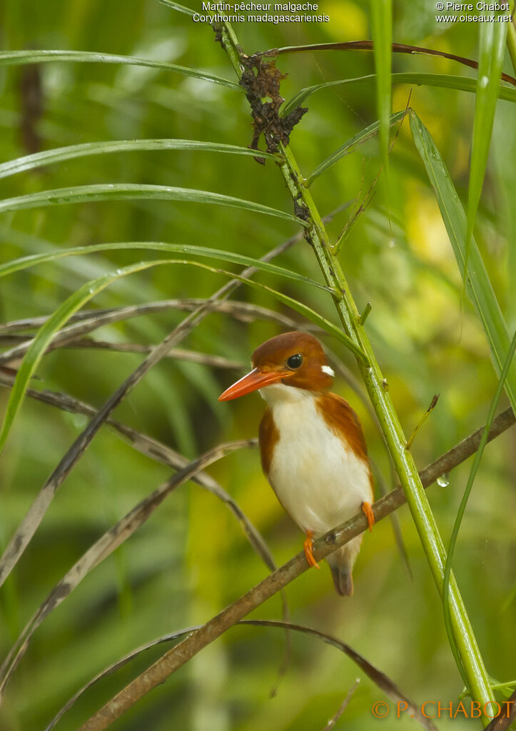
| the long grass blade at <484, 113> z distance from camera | 46.3 centimetres |
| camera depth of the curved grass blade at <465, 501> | 50.9 centimetres |
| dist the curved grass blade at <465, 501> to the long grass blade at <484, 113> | 16.4 centimetres |
